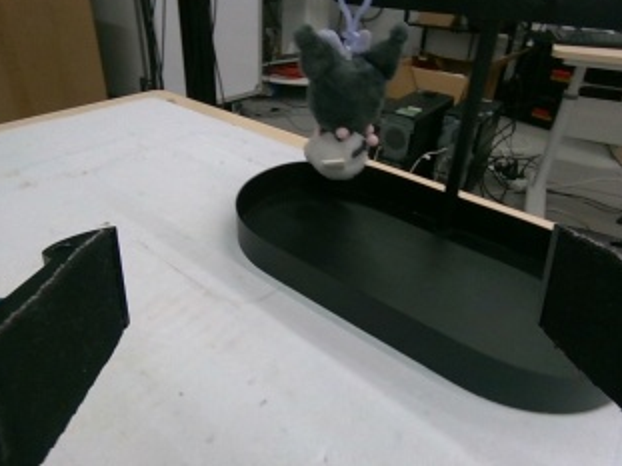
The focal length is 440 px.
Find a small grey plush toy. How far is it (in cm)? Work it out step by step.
Position in the image: (351, 75)
Edge pixels: (351, 51), (353, 175)
Apparent span = sqrt((353 - 351)^2 + (175 - 51)^2) = 124 px
Real span: about 9.8 cm
Depth = focal length * real span / apparent span = 440 * 9.8 / 124 = 34.8 cm
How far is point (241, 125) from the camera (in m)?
0.646
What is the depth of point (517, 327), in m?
0.278
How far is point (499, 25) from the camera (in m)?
0.273
